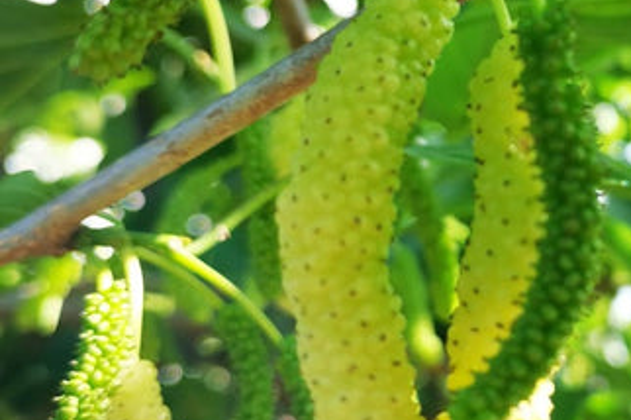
What's the overall length of the green stem @ [208, 275] in centimeters? -> 2.2 cm
I'm curious how wide the green stem @ [208, 275] is. I need it in centimeters. -> 0.2 cm
Could you estimate how far the green stem @ [208, 275] is from the camera in centimeters? -> 26.1 cm
